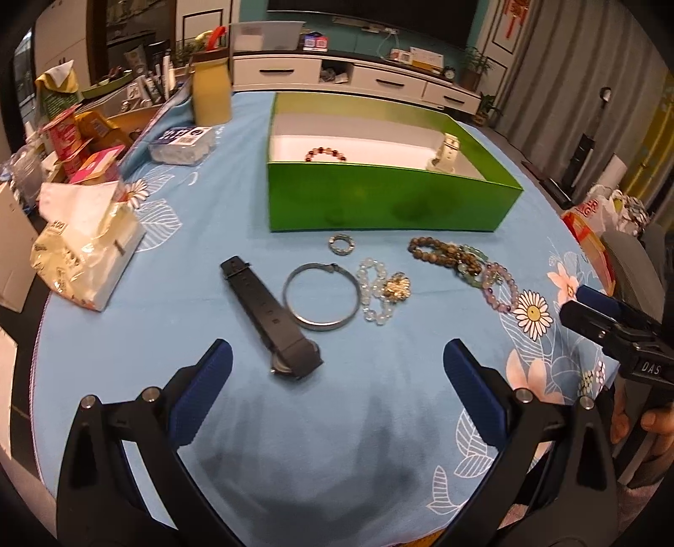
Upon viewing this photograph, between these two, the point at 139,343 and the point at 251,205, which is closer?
the point at 139,343

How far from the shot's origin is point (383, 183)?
20.5 centimetres

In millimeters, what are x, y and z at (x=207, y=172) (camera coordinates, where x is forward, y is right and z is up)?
(272, -157, 114)

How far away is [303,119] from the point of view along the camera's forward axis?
12.89 inches

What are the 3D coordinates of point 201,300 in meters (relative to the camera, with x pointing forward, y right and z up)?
(0.180, -0.105, -0.026)

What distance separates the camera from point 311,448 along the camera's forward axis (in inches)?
5.19

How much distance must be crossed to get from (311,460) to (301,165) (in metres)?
0.202

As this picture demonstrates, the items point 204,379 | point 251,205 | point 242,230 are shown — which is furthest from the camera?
point 251,205

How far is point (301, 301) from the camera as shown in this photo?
19.5 cm

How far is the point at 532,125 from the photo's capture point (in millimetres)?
1667

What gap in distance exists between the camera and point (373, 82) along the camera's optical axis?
5.056 ft

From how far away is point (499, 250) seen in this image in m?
0.270

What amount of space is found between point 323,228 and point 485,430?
0.207 m

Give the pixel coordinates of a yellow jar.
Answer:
(211,91)

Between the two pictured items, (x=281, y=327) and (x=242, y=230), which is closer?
(x=281, y=327)

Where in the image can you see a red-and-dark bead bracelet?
(325, 154)

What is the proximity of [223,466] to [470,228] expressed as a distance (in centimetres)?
32.6

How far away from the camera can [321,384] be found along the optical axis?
15.9 cm

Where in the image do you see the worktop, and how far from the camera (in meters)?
(202,219), 0.228 meters

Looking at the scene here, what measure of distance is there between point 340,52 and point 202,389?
6.983ft
